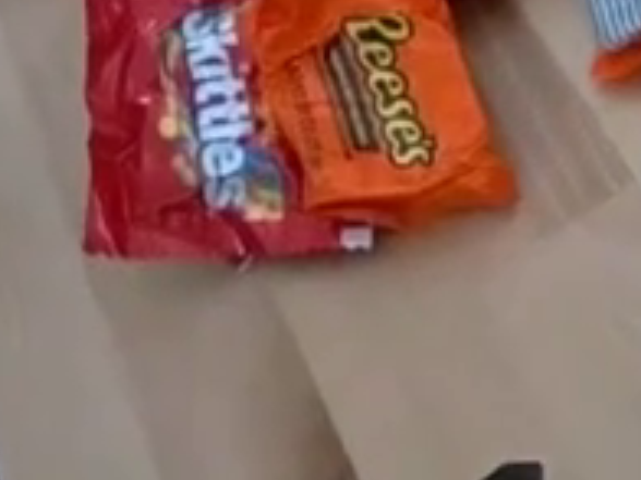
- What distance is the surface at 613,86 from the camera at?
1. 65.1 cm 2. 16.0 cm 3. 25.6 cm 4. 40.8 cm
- 3
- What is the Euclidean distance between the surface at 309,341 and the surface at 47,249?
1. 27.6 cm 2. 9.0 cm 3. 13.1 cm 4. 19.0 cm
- 2
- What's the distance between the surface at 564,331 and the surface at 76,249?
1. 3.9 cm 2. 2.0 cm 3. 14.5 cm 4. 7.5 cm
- 3
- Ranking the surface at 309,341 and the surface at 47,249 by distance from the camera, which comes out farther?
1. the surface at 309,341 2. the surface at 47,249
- 2
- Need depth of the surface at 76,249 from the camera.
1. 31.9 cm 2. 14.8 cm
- 1
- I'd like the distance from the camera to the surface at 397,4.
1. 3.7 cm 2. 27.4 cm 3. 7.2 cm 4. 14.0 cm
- 2
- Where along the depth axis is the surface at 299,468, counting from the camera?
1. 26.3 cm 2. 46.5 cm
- 1
